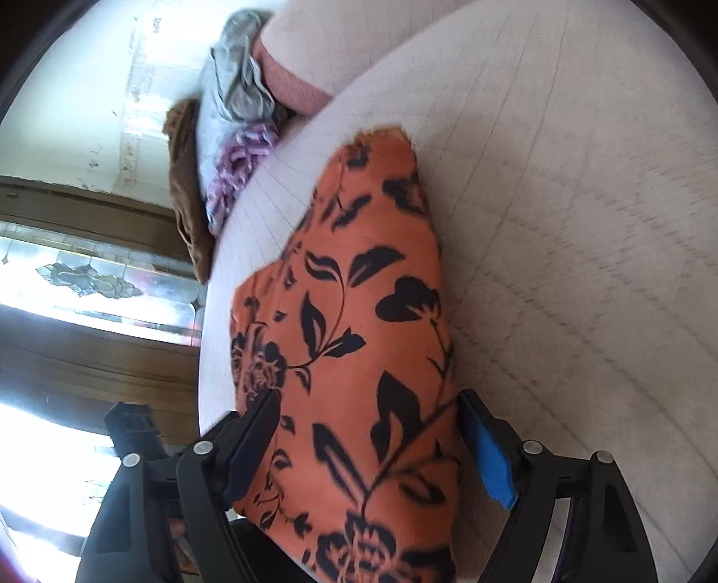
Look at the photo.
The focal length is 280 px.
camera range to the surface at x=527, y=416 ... 12.0 cm
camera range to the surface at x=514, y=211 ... 14.6 cm
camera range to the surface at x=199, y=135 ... 55.0 cm
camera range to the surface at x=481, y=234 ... 16.1 cm
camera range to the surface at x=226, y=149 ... 48.9 cm
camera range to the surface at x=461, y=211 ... 17.5 cm
